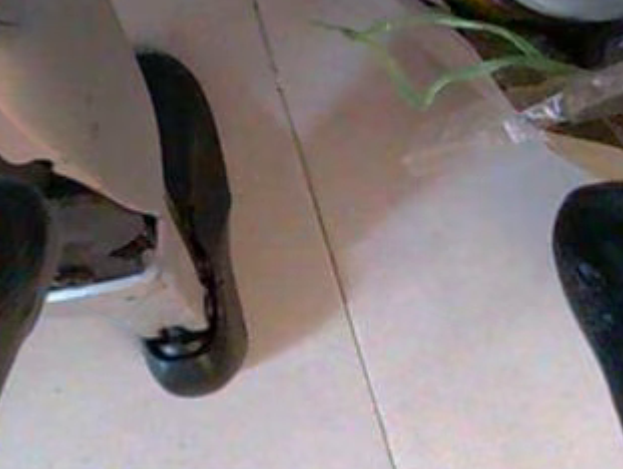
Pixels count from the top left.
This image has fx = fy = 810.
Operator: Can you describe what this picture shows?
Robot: A blurry view looks down at a pale tiled floor, with a light-coloured object with black curved parts on the left, another black rounded shape at the right edge, and a thin green strand and some clear plastic near the top right.
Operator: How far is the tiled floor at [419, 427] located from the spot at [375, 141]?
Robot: 19.0 cm
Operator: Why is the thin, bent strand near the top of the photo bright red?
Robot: It isn't red; the thin, bent strand is green.
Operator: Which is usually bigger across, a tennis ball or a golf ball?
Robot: A tennis ball
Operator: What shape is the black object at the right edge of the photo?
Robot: It is long with a rounded top end.
